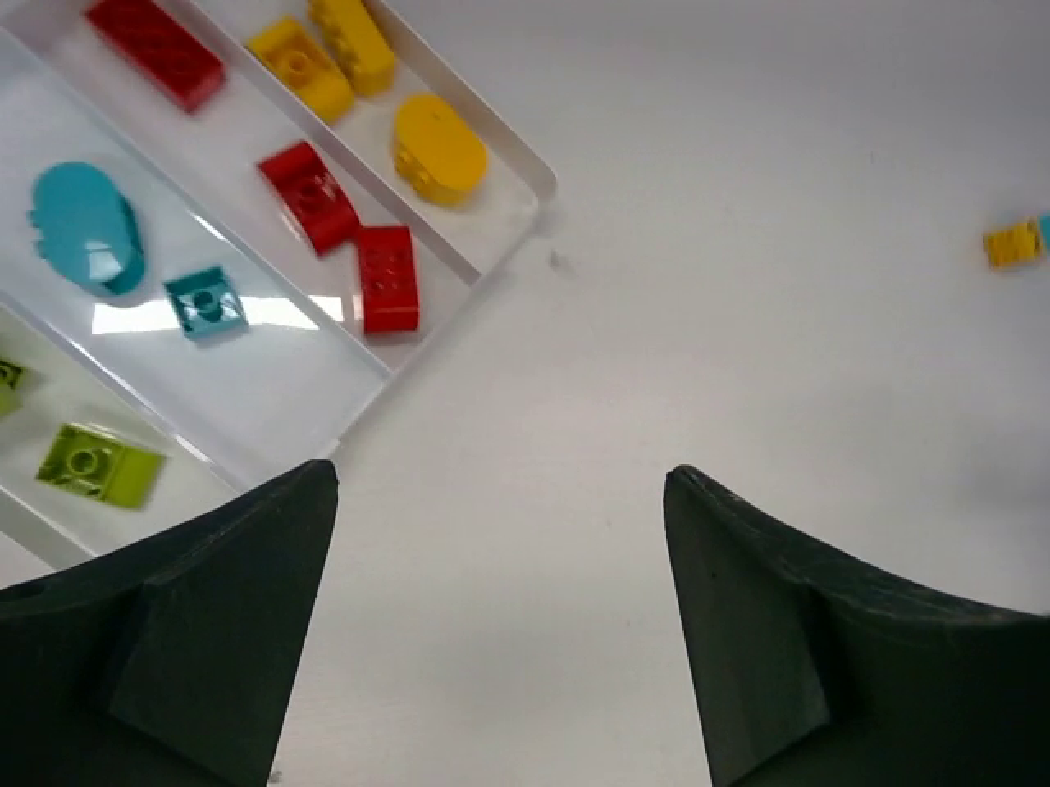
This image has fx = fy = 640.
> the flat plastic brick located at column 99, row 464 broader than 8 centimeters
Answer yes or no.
No.
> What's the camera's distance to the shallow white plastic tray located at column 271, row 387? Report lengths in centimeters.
Its depth is about 37.0 centimeters.
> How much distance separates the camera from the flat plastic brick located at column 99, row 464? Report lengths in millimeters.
The flat plastic brick located at column 99, row 464 sits about 326 millimeters away.
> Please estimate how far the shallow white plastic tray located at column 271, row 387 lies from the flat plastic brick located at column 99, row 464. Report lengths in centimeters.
They're about 9.4 centimeters apart.
